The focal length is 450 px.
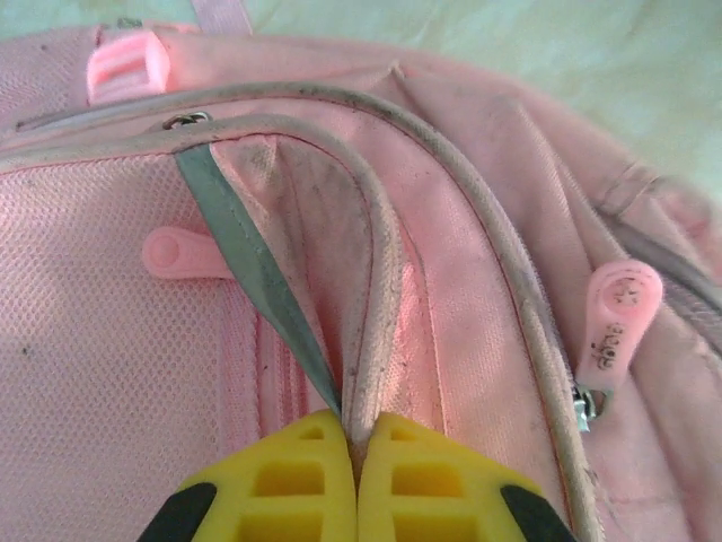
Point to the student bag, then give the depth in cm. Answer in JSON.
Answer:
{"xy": [451, 227], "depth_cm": 11.2}

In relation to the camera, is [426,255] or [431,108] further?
[431,108]

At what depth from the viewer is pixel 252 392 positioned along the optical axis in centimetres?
11.4

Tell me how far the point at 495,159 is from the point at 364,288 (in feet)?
0.207

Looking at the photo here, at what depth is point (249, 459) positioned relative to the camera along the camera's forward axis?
7.1cm

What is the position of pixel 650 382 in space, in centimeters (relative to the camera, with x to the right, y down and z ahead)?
(7.2, 2.6, 10.7)

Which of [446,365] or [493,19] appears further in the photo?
[493,19]

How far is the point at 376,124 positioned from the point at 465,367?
69 mm

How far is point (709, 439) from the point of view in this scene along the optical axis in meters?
0.098

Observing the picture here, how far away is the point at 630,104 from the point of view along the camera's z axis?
168 mm

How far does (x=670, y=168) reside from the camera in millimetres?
162

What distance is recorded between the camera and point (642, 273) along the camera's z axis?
0.295 ft

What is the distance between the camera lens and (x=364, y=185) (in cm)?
10.2

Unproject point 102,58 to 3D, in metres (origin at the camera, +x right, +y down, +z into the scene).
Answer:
(-0.103, -0.088, 0.179)

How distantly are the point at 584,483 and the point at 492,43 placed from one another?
0.555 ft

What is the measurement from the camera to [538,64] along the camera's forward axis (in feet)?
0.588

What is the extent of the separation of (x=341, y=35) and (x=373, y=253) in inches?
6.11

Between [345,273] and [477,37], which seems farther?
[477,37]
